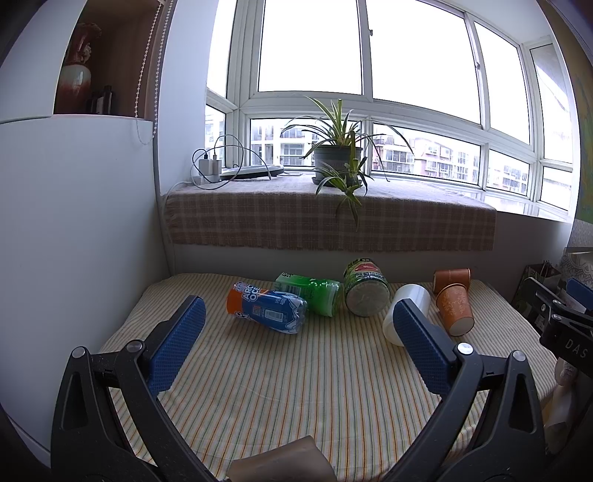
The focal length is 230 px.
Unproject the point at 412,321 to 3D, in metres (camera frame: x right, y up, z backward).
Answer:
(0.050, -0.038, -0.085)

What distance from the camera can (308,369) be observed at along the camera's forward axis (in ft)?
0.926

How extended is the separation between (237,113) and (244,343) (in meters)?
1.156

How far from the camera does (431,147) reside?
117.6 centimetres

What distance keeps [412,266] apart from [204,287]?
20.18 inches

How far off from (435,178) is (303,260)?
1188 millimetres

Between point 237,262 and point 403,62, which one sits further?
point 403,62

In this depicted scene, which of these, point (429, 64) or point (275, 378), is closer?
point (275, 378)

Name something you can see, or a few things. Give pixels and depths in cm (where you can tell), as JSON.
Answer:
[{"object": "green bottle", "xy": [310, 293], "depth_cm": 38.7}, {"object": "potted plant", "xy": [337, 158], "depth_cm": 58.7}, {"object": "orange cap", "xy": [235, 299], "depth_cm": 35.5}, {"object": "white cabinet", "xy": [74, 241]}, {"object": "green can", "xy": [365, 293], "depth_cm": 37.6}]

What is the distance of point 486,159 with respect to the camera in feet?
3.682

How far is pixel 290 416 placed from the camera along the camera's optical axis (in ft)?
0.680

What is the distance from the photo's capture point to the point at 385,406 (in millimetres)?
212

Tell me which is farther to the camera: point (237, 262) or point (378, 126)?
point (378, 126)

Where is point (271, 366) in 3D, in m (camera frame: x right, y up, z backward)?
(-0.035, -0.188, -0.287)

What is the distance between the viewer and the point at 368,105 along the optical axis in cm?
108.1

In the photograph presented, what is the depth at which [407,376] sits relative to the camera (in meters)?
0.255

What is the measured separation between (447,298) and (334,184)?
12.77 inches

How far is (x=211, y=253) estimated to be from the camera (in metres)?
0.554
